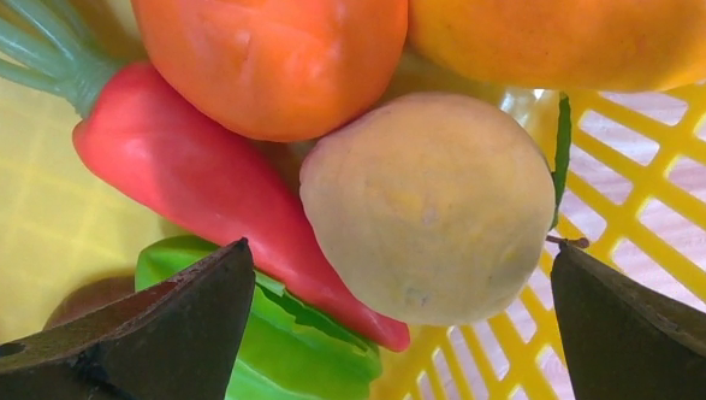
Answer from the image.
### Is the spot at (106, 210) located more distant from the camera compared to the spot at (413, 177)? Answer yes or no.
Yes.

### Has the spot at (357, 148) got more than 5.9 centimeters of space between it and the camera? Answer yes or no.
Yes.

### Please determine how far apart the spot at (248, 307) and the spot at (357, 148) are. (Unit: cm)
5.3 centimeters.

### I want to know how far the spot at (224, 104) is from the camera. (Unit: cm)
14.4 centimeters.

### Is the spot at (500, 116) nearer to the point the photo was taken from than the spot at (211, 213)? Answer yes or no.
Yes.

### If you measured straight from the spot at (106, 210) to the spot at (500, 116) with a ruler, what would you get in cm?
15.3 centimeters.

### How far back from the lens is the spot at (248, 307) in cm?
14.7 centimeters.

